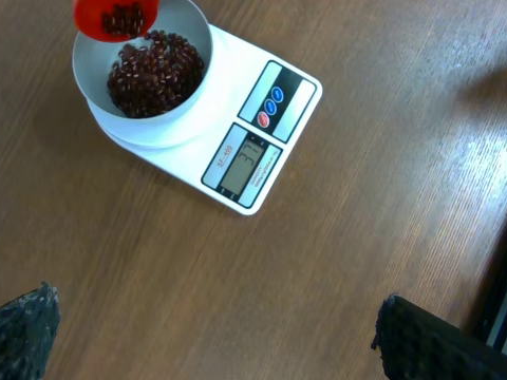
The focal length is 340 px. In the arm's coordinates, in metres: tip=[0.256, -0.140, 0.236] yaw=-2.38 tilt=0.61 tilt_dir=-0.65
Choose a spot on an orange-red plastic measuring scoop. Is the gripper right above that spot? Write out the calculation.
Orange-red plastic measuring scoop: at (90, 15)
Going straight down, the gripper lands at: (249, 262)
Error right in the image ≈ -0.105 m
Error up in the image ≈ 0.173 m
Image right, in the arm's axes = (cos(yaw), sin(yaw)) = (cos(-2.38), sin(-2.38)) = (-0.724, -0.690)
Image up, in the arm's axes = (-sin(yaw), cos(yaw)) = (0.690, -0.724)
Move = error right · image right + error up · image up = -0.105 · (-0.724, -0.690) + 0.173 · (0.690, -0.724) = (0.195, -0.053) m
Target = tip + move = (0.256, -0.140) + (0.195, -0.053) = (0.451, -0.193) m
Distance to move = √(0.195² + (-0.053)²) = 0.202 m
Lined up (within 0.02 m)? 0.202 ≥ 0.02, so no
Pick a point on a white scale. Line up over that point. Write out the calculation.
White scale: at (245, 120)
Going straight down, the gripper lands at: (249, 262)
Error right in the image ≈ -0.004 m
Error up in the image ≈ 0.138 m
Image right, in the arm's axes = (cos(yaw), sin(yaw)) = (cos(-2.38), sin(-2.38)) = (-0.724, -0.690)
Image up, in the arm's axes = (-sin(yaw), cos(yaw)) = (0.690, -0.724)
Move = error right · image right + error up · image up = -0.004 · (-0.724, -0.690) + 0.138 · (0.690, -0.724) = (0.098, -0.097) m
Target = tip + move = (0.256, -0.140) + (0.098, -0.097) = (0.354, -0.237) m
Distance to move = √(0.098² + (-0.097)²) = 0.138 m
Lined up before the move (within 0.02 m)? 0.138 ≥ 0.02, so no
